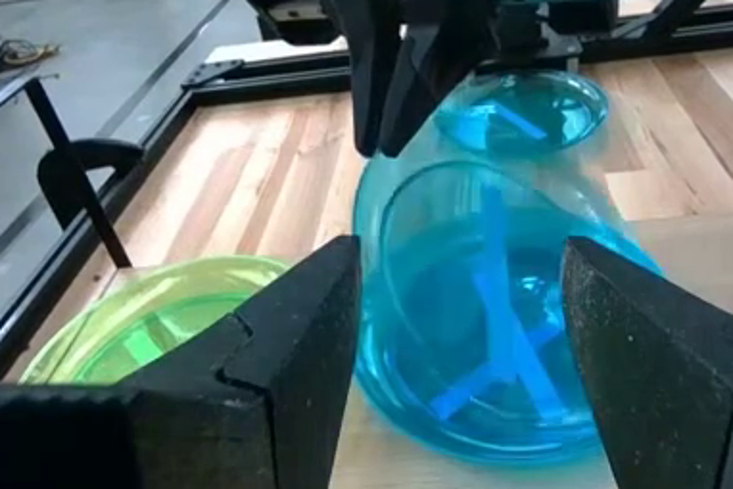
In the end effector's frame, what displacement reaches the green plate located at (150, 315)? [centimeters]
16.2 left, 15.3 down, 20.8 forward
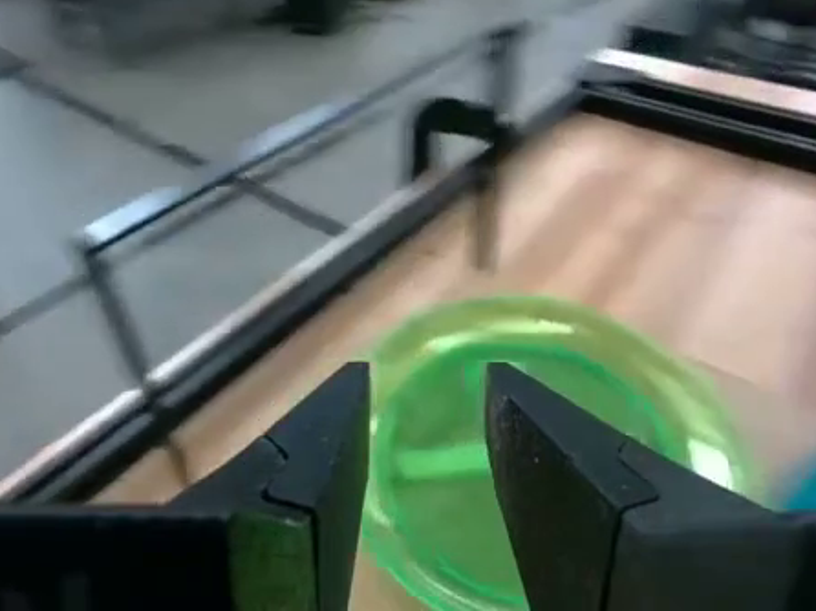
In the end effector's frame, what displacement reaches the green plate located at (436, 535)? [centimeters]
1.0 right, 10.4 down, 7.7 forward
